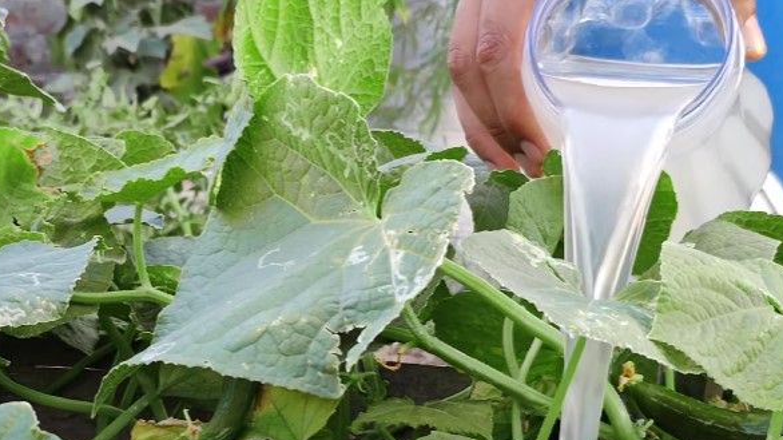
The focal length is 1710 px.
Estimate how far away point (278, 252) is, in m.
0.828
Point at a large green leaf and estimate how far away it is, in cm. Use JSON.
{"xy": [306, 246], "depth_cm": 82.6}
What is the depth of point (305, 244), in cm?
82.8
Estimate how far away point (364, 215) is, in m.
0.837
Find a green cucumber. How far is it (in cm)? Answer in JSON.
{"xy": [739, 424], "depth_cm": 89.0}
